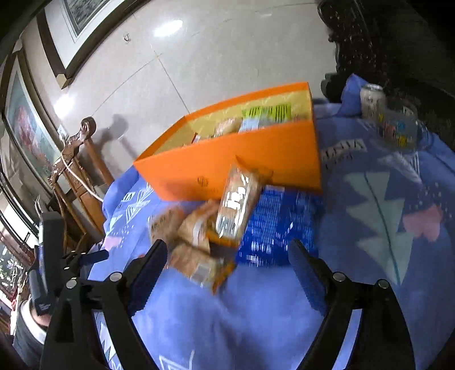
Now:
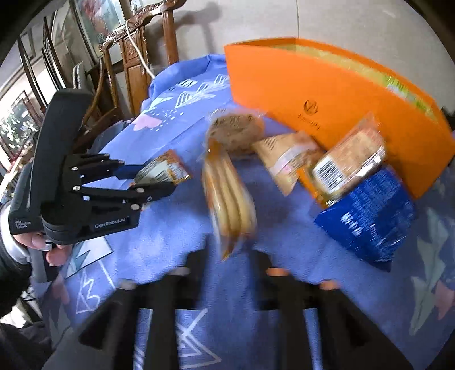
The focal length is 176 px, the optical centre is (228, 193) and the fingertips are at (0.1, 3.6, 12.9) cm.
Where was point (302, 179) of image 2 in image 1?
[212, 239]
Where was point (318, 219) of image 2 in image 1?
[239, 258]
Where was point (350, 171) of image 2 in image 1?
[236, 214]
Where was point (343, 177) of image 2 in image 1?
[234, 221]
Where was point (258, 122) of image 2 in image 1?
[177, 211]
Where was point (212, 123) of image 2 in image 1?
[150, 229]
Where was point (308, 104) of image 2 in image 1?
[200, 180]
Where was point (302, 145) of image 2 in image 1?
[203, 215]
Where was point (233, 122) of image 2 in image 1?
[162, 221]
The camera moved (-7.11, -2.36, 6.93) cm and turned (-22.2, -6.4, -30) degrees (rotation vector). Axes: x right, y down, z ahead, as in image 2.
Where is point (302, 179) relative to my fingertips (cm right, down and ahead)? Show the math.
Same point in image 1: (212, 239)
Lens distortion: too large to triangulate
Estimated depth ~ 15.9 cm
Right of the camera ~ 7.2 cm
Down from the camera ~ -1.4 cm
From the fingertips = (right, down, depth) - fingertips = (7.2, -1.4, 15.9) - (0.1, 3.6, 12.9) = (7.1, -5.0, 3.0) cm
Between the fingers? no
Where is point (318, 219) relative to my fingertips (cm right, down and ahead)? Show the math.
Same point in image 1: (239, 258)
Lens distortion: too large to triangulate
Estimated depth ~ 15.2 cm
Right of the camera ~ 8.6 cm
Down from the camera ~ 2.4 cm
From the fingertips = (right, down, depth) - fingertips = (8.6, 2.4, 15.2) - (0.1, 3.6, 12.9) = (8.5, -1.2, 2.3) cm
Between the fingers? no
